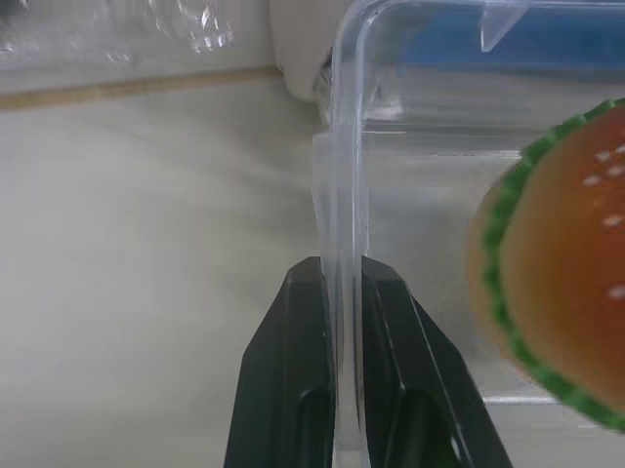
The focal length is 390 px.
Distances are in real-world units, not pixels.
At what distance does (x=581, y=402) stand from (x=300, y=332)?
60mm

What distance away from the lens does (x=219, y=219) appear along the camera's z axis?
171 mm

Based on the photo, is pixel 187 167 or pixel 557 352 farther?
pixel 187 167

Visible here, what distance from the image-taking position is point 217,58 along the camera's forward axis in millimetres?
184

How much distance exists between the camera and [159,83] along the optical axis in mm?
178

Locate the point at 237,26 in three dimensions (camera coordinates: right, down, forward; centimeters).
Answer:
(-3.6, -10.2, 18.5)

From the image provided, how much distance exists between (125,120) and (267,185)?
0.071m

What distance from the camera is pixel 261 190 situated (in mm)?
177

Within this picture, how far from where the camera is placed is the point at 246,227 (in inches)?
6.76

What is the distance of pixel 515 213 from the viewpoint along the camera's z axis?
8.4 cm

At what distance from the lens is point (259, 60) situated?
190 millimetres

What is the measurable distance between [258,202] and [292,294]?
0.107 meters

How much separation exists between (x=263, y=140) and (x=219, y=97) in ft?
0.099

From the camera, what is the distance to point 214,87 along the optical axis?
0.606 feet

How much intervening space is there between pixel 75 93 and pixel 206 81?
0.058m

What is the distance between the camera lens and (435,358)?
0.063 m

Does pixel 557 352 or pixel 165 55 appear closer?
pixel 557 352

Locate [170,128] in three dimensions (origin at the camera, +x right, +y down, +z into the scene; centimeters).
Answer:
(-6.6, -5.0, 17.7)

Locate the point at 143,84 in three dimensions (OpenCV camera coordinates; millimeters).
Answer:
(-78, -70, 177)

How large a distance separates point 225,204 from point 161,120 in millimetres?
50
